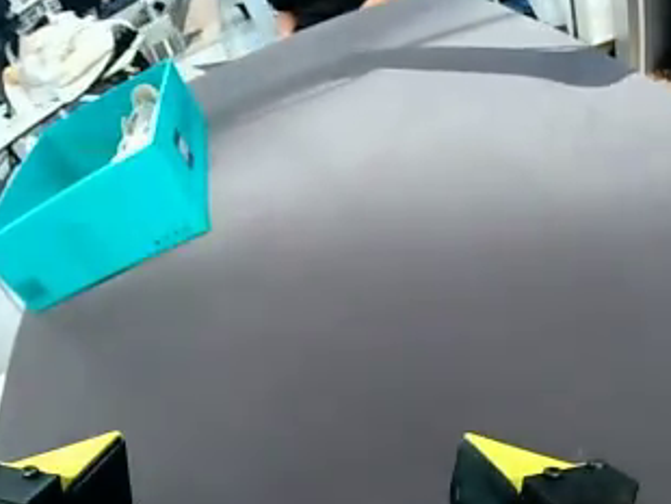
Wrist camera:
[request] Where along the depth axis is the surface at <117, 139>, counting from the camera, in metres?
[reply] approx. 0.791 metres
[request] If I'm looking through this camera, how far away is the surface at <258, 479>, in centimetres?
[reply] approx. 31.1 centimetres
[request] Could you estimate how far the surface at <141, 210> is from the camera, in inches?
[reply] approx. 19.9 inches
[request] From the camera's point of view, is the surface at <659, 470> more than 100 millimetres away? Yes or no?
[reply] yes
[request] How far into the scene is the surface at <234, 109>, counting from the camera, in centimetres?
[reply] approx. 79.7 centimetres
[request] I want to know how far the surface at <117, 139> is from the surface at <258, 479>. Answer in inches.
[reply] approx. 28.1 inches
